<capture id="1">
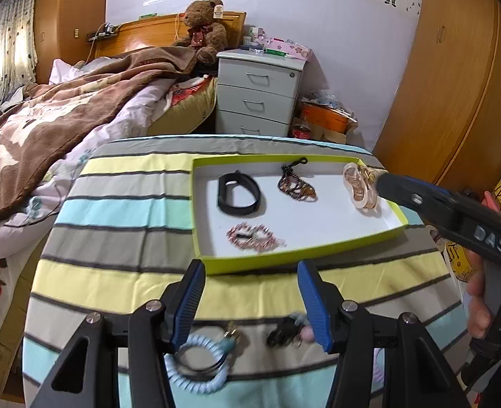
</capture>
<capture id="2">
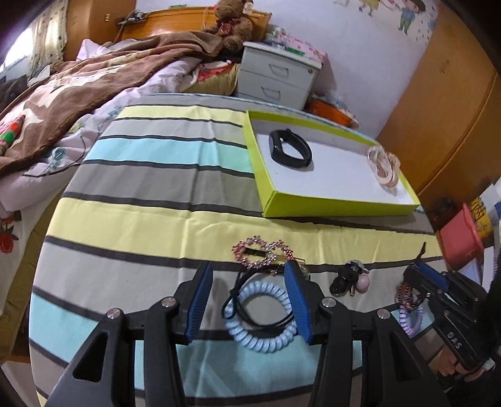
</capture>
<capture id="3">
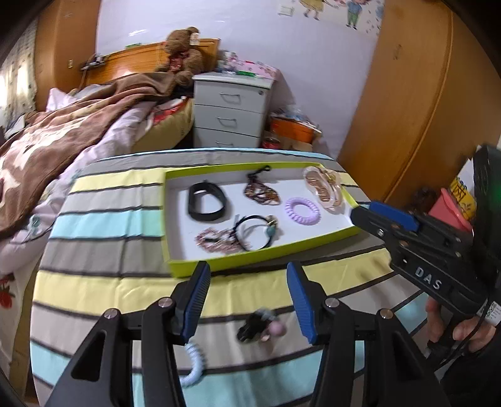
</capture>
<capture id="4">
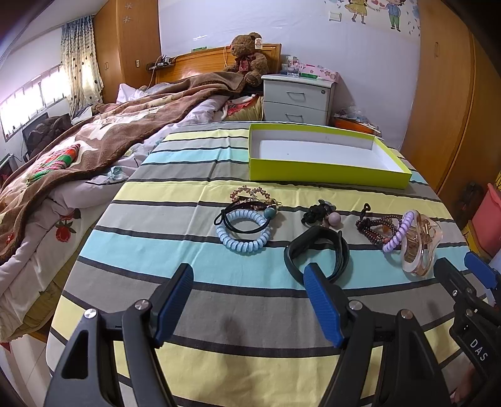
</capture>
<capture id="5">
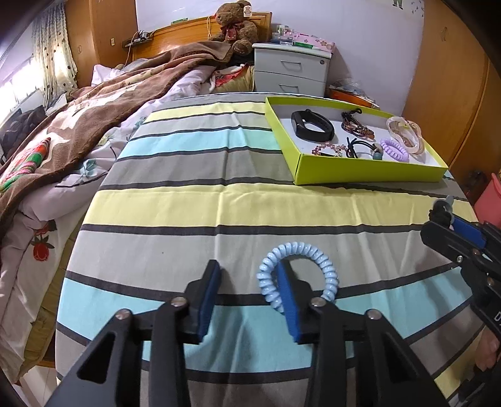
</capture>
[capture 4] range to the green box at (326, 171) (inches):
9.5
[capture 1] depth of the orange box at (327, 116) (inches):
43.7
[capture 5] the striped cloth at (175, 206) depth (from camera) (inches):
6.2
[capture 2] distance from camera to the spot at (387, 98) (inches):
36.2
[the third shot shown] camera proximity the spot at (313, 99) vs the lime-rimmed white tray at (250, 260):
lime-rimmed white tray at (250, 260)
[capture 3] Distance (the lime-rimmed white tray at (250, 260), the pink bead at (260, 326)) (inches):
2.8
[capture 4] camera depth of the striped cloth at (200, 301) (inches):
5.7
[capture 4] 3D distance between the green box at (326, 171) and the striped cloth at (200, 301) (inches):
8.6
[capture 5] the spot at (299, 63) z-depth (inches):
28.0
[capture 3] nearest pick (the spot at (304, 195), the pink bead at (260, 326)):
pink bead at (260, 326)
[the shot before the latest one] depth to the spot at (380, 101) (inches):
38.4
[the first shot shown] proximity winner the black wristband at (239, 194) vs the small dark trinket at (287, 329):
small dark trinket
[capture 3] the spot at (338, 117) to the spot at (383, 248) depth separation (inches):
36.4
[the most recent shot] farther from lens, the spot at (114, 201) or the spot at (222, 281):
spot at (114, 201)
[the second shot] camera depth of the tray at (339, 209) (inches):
7.0
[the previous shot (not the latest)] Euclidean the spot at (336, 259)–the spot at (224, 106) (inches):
38.9
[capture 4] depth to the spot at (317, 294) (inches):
3.5
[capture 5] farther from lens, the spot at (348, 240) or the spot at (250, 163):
spot at (250, 163)
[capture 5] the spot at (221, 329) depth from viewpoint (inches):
4.0
